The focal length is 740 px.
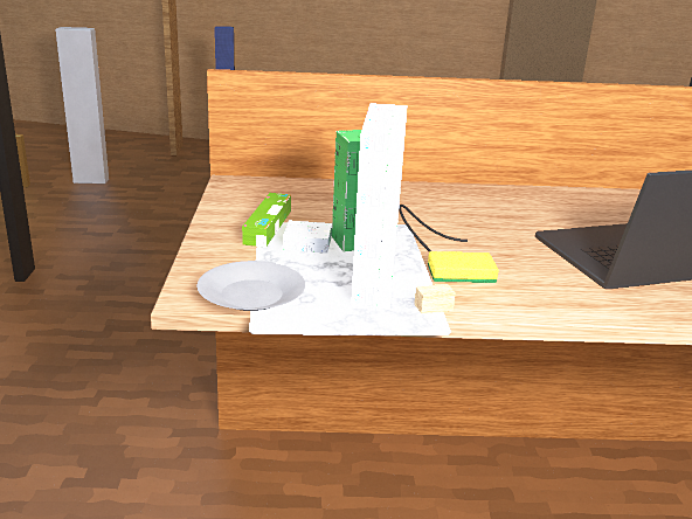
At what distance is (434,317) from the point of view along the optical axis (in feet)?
3.72

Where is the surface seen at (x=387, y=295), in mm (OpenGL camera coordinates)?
(63, -55, -1139)

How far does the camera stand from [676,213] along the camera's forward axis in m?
1.19

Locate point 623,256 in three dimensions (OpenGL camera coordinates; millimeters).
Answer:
(449, 5, -1212)

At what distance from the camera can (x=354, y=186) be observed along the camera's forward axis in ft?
4.24

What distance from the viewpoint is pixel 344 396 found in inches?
80.19

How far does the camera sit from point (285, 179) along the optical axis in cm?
169.5

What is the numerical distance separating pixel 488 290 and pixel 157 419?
48.57 inches

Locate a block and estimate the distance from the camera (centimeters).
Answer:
[434,298], 113.5 centimeters

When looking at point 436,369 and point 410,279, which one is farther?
point 436,369

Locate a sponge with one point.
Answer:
[462, 267]

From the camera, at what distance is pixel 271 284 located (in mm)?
1199

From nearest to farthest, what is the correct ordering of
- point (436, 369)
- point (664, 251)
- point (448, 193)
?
point (664, 251)
point (448, 193)
point (436, 369)

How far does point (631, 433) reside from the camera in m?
2.11

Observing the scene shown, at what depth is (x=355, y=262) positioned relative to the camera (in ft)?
3.68

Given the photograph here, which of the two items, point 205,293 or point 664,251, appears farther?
point 664,251

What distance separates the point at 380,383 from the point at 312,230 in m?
0.79

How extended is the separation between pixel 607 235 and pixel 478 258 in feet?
1.05

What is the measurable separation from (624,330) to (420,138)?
758mm
